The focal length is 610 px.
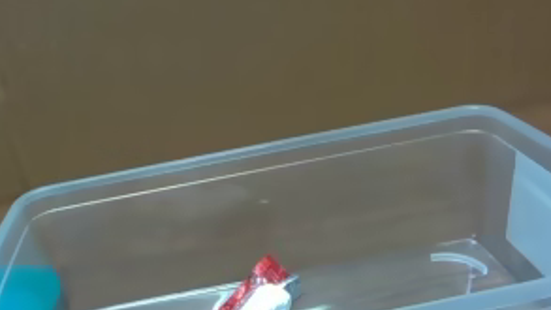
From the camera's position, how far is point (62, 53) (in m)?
0.560

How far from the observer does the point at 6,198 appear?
1.991ft

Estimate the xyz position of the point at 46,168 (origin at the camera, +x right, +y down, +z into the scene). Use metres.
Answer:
(-0.235, 0.013, 0.602)

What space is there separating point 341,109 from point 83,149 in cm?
26.3

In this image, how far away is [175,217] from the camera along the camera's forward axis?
0.400 meters

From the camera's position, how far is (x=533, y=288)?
243 mm

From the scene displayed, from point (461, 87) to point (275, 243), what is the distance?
315 mm

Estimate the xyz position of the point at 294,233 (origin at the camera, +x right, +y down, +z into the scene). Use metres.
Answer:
(0.012, 0.054, 0.421)

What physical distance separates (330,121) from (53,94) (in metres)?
0.276

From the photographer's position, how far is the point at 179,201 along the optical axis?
39.6 cm

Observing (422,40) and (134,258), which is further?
(422,40)

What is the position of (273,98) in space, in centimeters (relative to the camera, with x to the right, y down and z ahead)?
(-0.4, -5.5, 61.2)

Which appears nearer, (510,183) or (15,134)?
(510,183)

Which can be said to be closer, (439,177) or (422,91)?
(439,177)

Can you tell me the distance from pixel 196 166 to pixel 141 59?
0.221m

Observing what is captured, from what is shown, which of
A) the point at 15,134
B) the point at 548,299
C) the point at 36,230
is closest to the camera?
the point at 548,299

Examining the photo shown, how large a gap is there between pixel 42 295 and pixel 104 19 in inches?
11.22

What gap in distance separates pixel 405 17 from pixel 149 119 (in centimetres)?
26.4

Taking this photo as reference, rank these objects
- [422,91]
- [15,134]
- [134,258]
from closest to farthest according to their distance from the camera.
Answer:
[134,258]
[15,134]
[422,91]

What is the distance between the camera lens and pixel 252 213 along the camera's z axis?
0.410 meters

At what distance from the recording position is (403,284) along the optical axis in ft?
1.333

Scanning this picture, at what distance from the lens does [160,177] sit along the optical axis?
0.387m

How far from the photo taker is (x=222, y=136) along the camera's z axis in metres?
0.620
